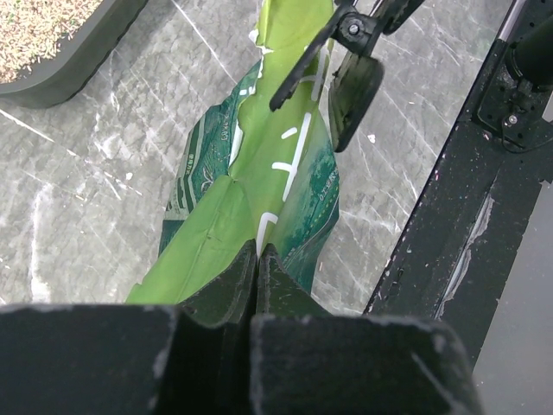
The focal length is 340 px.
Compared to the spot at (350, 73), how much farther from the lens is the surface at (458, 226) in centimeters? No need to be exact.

24

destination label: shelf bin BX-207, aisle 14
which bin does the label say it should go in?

bin BX-207

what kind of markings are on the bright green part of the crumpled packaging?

it has thick white lines and dashes on it.

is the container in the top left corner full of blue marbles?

no, it's full of small tan grain-like bits

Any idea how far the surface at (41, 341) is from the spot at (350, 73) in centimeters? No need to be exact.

10

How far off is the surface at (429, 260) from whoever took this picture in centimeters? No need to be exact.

34

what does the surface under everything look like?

grey with white marble-like veins

